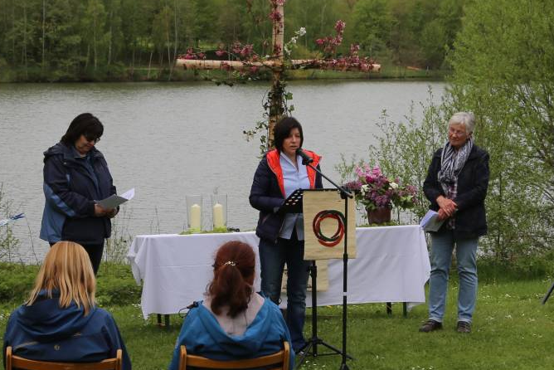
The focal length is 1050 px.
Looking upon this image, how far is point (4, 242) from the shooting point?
16461 mm

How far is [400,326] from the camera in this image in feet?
30.2

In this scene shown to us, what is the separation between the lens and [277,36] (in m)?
9.12

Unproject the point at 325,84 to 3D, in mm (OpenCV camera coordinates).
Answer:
(1912, -3970, 41248)

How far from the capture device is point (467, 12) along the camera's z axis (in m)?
17.0

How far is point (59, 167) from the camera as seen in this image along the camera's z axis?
787cm

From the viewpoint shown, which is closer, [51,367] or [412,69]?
[51,367]

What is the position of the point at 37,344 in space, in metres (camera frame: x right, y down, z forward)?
(-1.09, 0.72, 4.82)

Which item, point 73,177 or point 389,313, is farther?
point 389,313

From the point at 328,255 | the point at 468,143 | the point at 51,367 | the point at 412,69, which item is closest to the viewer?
the point at 51,367

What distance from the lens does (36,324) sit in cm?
481

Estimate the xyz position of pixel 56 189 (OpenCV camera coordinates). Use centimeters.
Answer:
(-164, 3, 787)

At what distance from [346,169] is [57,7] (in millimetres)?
32283

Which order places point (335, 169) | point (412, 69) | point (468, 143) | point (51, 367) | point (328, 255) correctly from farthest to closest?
point (412, 69) → point (335, 169) → point (468, 143) → point (328, 255) → point (51, 367)

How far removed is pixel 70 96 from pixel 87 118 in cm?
2861

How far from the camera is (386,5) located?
128 ft

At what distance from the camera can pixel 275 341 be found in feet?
16.3

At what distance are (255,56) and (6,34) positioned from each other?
123 feet

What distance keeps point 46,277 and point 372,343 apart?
4196 mm

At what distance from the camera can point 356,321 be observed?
950cm

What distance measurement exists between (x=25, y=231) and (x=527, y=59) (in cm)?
884

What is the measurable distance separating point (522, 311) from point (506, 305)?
0.45 meters

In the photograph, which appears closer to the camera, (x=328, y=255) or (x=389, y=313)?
(x=328, y=255)
